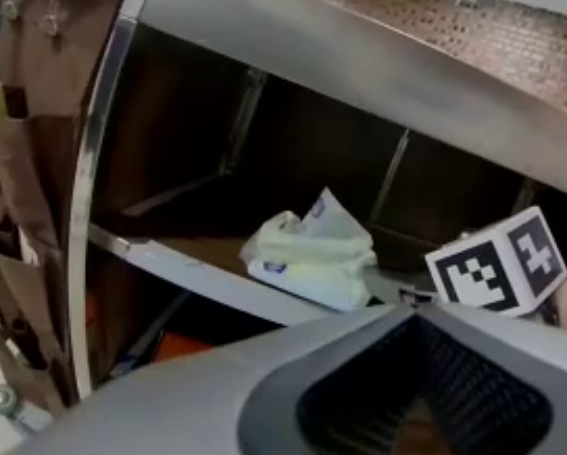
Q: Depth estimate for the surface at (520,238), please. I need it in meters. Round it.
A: Somewhere near 0.17 meters.
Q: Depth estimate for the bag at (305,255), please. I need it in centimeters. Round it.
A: 37 centimeters, roughly.
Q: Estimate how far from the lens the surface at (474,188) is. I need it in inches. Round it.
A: It's about 24 inches away.
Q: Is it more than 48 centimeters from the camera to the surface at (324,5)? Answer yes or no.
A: No
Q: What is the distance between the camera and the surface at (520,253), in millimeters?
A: Approximately 171 millimeters.
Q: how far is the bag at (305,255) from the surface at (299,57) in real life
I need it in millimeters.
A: Roughly 216 millimeters.
